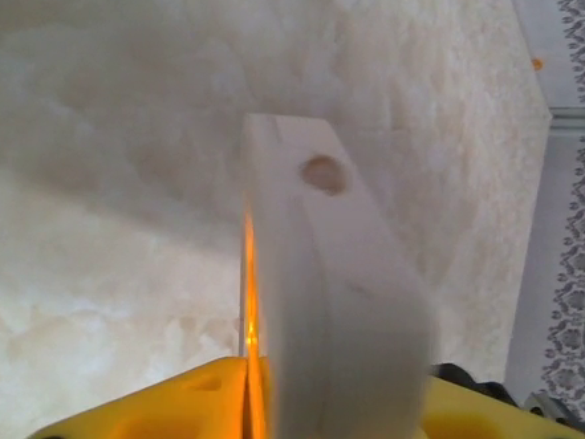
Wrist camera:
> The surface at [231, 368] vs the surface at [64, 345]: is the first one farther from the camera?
No.
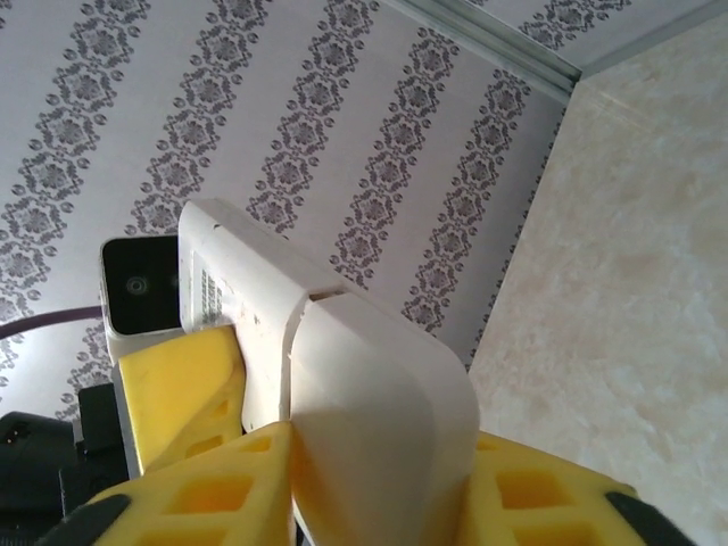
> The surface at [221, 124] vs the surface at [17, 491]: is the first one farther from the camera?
Yes.
